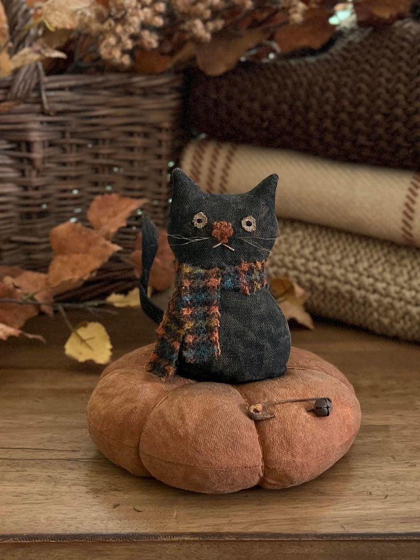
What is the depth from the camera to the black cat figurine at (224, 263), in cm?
45.3
